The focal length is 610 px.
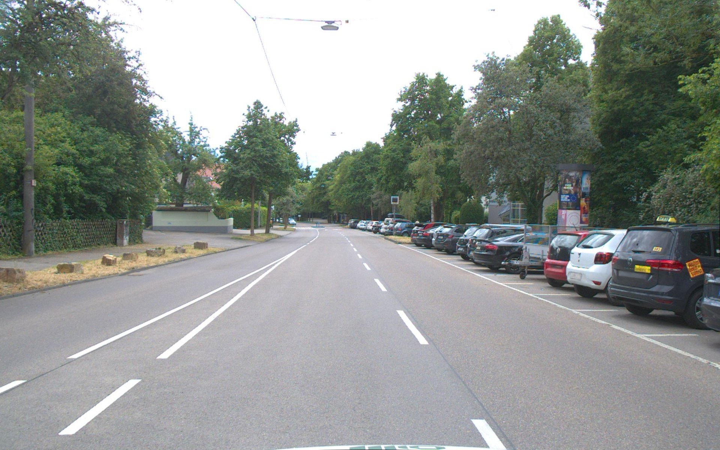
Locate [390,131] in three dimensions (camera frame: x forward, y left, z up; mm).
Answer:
(63091, -2526, 8943)

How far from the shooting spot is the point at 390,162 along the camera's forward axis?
55.2 m

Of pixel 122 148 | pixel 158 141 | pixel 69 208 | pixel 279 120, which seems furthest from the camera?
pixel 279 120

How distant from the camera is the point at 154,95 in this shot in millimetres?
25962

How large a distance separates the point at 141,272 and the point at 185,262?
430cm

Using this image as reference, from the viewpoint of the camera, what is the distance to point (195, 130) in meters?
54.5

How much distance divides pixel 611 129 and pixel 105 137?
25.6m

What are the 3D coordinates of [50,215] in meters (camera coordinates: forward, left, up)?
(22.51, 11.74, 0.23)

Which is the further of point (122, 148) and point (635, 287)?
point (122, 148)

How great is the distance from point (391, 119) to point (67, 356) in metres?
54.7

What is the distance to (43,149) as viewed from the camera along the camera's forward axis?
19906 mm

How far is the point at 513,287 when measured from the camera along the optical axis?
50.3 ft

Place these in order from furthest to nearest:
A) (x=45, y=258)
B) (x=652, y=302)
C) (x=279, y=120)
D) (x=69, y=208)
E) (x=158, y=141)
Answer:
(x=279, y=120) > (x=158, y=141) > (x=69, y=208) > (x=45, y=258) > (x=652, y=302)

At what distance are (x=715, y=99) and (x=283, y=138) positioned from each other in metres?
37.9

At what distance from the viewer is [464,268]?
69.1ft

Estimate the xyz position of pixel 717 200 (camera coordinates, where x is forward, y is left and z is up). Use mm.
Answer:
(24712, -14363, 835)

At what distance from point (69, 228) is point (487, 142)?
767 inches

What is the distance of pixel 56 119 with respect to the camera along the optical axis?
904 inches

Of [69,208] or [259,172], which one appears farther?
[259,172]

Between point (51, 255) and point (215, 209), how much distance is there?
36.6m

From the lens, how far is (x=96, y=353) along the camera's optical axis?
23.6ft

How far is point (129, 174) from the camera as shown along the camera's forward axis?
2844cm

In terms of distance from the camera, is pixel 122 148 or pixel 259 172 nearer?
pixel 122 148
